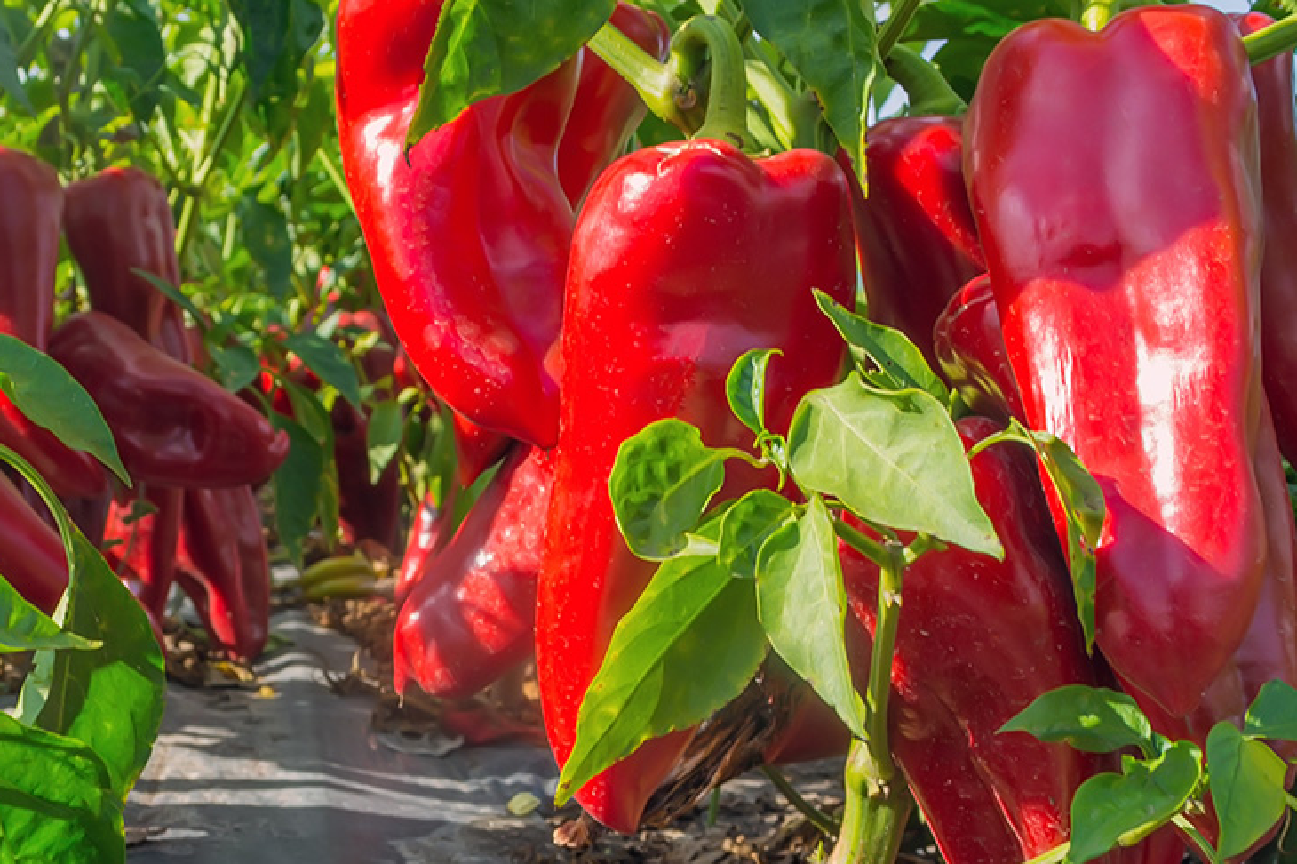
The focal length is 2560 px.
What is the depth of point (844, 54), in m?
0.55
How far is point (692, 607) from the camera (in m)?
0.56
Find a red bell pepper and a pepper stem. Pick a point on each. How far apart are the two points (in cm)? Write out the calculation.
Red bell pepper: at (1139, 310), depth ≈ 56.7 cm
Pepper stem: at (722, 77), depth ≈ 61.9 cm
Gap in the image plane ≈ 10.6 cm
Depth gap = 61.9 − 56.7 = 5.2 cm
Straight-line distance = √(gap in the image plane² + depth gap²) = √(10.6² + 5.2²) = 11.8 cm
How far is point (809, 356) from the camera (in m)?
0.60
